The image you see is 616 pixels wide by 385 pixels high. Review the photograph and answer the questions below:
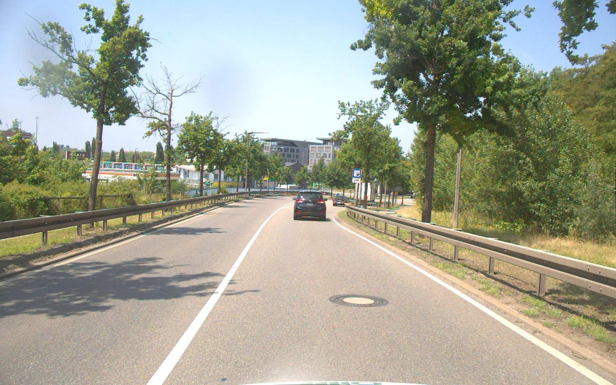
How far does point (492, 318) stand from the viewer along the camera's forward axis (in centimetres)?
645

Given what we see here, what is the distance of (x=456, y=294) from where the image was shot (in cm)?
797

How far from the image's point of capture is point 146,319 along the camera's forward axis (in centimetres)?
611

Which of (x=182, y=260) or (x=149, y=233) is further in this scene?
(x=149, y=233)

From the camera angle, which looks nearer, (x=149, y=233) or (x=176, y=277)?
(x=176, y=277)

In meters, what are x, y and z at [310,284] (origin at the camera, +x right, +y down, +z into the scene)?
(-0.04, 1.50, 8.60)

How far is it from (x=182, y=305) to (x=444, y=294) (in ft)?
12.7

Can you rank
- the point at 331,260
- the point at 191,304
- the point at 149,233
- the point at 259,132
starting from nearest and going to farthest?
the point at 191,304 → the point at 331,260 → the point at 149,233 → the point at 259,132

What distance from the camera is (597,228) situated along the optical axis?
1804 cm

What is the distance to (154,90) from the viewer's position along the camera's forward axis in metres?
27.5

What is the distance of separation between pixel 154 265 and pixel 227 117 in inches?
1291

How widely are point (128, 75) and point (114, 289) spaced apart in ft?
31.7

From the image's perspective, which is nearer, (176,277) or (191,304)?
(191,304)

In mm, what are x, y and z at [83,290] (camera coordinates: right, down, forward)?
(-3417, 1439, 7700)

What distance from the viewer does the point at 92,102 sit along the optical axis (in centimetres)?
1594

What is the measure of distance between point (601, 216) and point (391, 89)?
8617mm

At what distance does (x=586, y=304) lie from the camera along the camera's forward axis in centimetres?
707

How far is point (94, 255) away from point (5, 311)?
17.0 ft

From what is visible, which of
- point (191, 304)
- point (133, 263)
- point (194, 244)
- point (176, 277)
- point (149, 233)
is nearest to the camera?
point (191, 304)

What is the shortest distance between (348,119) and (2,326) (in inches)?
931

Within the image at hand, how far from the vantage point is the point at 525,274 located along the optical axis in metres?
9.97

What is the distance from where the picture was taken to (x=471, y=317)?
6494 millimetres

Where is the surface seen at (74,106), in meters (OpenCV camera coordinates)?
(-7.45, -2.48, 16.20)
